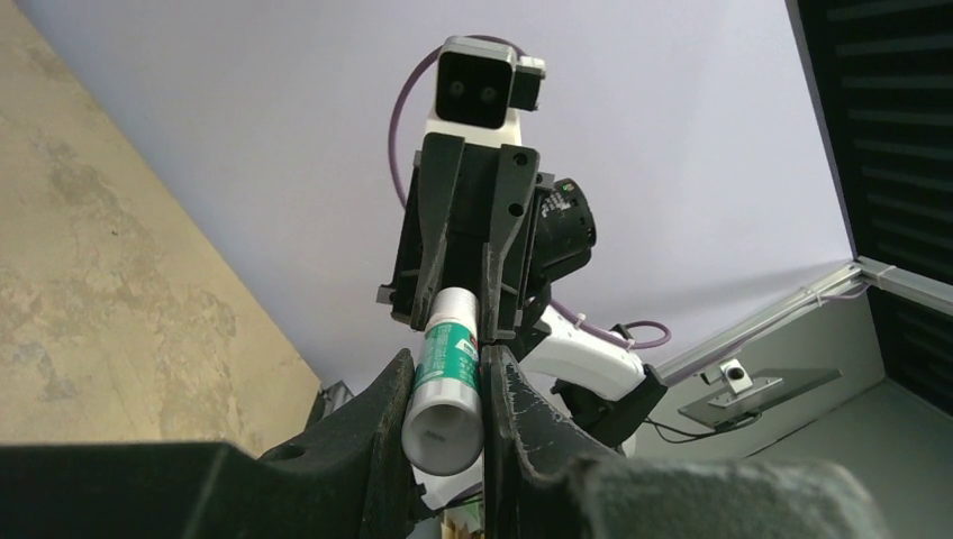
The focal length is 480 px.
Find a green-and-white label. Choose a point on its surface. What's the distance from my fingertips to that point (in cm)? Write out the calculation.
Where the fingertips would meet: pixel (457, 353), depth ≈ 14.8 cm
Green-and-white label: pixel (447, 356), depth ≈ 13.1 cm
Ahead = object depth − fingertip depth = 13.1 − 14.8 = -1.7 cm
Right of the fingertips ≈ -0.2 cm
Down from the fingertips ≈ -0.2 cm
Distance = √(ahead² + right² + down²) = √((-1.7)² + (-0.2)² + (-0.2)²) = 1.7 cm
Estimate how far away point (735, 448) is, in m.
3.064
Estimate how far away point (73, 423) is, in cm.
38.9
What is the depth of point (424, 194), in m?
0.238
